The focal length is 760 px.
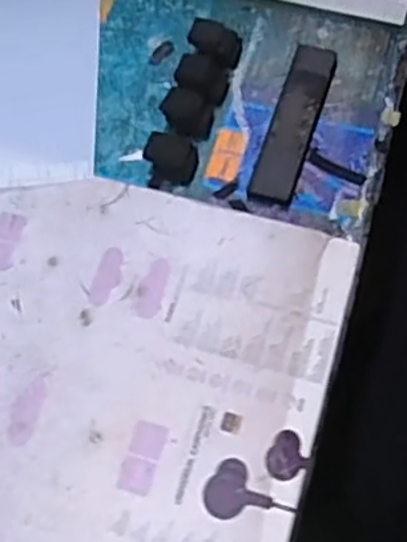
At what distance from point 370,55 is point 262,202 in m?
0.132

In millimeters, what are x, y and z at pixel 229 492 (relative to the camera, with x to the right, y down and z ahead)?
(15, 117, 418)

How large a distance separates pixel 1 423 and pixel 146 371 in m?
0.084

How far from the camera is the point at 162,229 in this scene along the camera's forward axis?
0.471 meters

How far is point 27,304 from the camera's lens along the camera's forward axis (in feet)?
1.533

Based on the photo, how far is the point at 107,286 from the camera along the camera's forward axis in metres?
0.465

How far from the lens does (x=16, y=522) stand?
428mm

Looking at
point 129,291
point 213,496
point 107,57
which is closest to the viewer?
point 213,496

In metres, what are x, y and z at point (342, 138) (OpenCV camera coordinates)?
(0.090, -0.086, 0.483)

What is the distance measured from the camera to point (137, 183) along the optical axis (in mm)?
481

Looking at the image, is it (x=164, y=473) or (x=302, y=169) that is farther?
(x=302, y=169)

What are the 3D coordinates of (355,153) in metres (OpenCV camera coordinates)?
(0.098, -0.076, 0.480)

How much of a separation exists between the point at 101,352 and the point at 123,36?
22.3 cm

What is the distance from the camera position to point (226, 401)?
1.424 feet

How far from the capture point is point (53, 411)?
0.444m

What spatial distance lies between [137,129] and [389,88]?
171 millimetres

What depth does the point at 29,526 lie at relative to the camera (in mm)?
427

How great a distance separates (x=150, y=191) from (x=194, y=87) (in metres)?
0.073

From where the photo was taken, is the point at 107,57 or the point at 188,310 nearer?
the point at 188,310

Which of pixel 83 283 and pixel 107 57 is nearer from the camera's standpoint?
pixel 83 283

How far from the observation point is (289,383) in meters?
0.433

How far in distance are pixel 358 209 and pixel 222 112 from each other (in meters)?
0.114

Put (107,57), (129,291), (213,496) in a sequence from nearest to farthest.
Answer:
1. (213,496)
2. (129,291)
3. (107,57)
